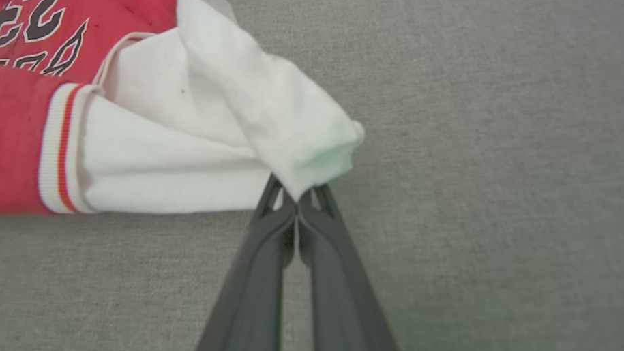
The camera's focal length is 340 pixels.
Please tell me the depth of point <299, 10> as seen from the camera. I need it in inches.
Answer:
8.6 inches or so.
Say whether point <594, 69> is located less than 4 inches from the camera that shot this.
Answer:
No
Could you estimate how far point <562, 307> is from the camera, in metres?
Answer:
0.126 metres from the camera.
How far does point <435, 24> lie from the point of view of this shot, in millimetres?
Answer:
Estimated at 198 millimetres.
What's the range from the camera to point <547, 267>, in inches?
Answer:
The depth is 5.2 inches.
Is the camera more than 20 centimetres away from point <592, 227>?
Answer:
No
